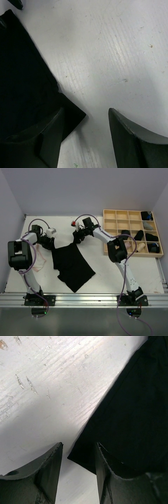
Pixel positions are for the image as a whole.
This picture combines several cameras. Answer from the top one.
**Which one's further back, the cloth located at 8,77 or the spot at 118,109?**
cloth located at 8,77

**Which one's further back, the spot at 140,157 or the spot at 120,126?**
spot at 120,126

**Which one's further back, the spot at 155,30 or the spot at 16,95?**
spot at 16,95

**Where along the depth axis is the spot at 117,28, counting from the camera? Use millimetres. Roughly is fine. Digits only.**
162

**Need depth of the spot at 96,35 from the camera. Use millimetres. Roughly is fine. Digits only.**
169

**How far is it from the cloth located at 8,77 over to the spot at 155,30? Use millimetres. Roughly is fine. Digits only.**
205

**What distance is there between the spot at 120,126 and the spot at 117,28? Use millimetres. Roughly is fine. Digits only.**
116

